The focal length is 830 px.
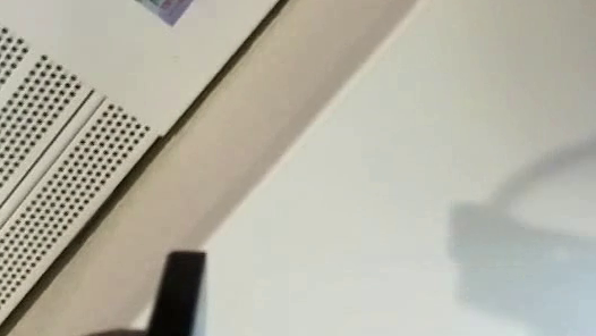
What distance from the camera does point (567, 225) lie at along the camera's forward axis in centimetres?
30.9

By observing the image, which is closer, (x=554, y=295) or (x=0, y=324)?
(x=554, y=295)

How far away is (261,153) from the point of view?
0.30 meters

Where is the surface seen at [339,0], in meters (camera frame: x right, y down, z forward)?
(0.020, -0.079, 0.398)

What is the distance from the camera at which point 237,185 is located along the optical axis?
0.30 metres

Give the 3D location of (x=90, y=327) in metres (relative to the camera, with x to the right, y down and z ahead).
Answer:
(-0.098, 0.075, 0.388)

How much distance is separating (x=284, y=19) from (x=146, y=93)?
8.3 centimetres

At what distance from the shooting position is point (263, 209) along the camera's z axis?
0.919 feet

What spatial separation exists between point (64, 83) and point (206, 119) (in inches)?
3.01

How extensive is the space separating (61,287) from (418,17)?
28.8 cm

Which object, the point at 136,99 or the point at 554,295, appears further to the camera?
the point at 136,99

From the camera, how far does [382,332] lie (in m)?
0.31

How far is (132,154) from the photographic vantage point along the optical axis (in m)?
0.46

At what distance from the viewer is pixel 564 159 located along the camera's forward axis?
29.8 cm

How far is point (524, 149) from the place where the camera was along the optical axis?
0.29 m

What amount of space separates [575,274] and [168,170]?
212 mm

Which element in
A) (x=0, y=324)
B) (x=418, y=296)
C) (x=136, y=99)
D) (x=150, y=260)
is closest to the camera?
(x=418, y=296)

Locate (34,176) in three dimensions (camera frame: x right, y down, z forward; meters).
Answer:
(-0.144, 0.005, 0.453)

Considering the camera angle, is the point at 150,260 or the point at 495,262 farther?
the point at 150,260

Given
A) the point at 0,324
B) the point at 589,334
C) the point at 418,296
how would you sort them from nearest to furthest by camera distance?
the point at 418,296 → the point at 589,334 → the point at 0,324

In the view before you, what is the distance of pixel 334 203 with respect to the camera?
28.5 centimetres

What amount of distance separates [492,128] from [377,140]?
0.04 meters

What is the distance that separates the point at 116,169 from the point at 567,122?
0.26 meters
